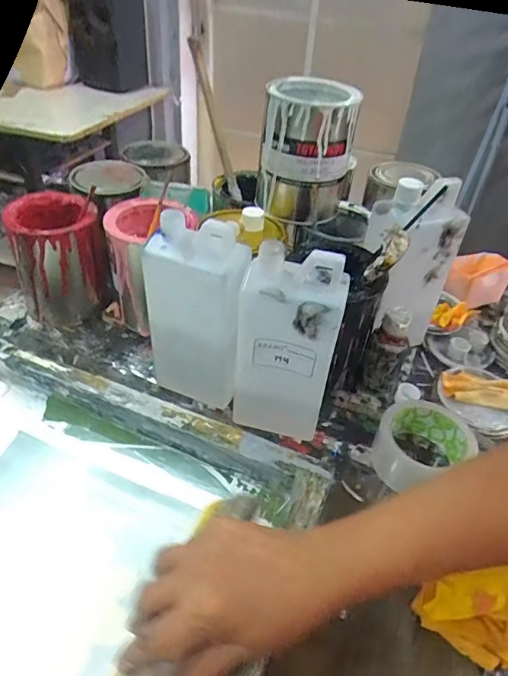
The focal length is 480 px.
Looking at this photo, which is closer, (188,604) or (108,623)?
(188,604)

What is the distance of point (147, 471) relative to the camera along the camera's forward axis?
0.495m

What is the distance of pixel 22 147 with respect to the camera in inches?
56.99

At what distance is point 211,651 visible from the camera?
0.318 metres

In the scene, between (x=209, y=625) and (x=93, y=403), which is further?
(x=93, y=403)

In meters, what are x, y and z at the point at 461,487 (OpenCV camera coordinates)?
(0.153, 0.110, 0.355)

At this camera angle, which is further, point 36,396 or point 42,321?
point 42,321

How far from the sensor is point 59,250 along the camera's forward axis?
0.581m

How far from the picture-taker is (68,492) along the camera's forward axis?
469 millimetres

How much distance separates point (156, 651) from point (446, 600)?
0.244 m

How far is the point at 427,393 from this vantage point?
0.609 metres

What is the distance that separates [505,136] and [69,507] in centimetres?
188.1

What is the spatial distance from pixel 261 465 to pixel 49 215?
0.424 metres

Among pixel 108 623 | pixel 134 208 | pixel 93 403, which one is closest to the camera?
pixel 108 623

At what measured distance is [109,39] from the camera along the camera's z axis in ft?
5.109

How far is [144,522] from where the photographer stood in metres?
0.454

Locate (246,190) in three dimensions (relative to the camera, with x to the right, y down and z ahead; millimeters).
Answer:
(-11, -209, 682)

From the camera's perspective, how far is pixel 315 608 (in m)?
0.319

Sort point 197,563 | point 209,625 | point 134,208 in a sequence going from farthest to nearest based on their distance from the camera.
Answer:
point 134,208 → point 197,563 → point 209,625

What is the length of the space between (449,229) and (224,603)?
0.436 metres

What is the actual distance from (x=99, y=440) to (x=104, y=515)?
8.7 cm

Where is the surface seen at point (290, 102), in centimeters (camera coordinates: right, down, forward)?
(3.8, -24.7, 50.5)

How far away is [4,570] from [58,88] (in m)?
1.815
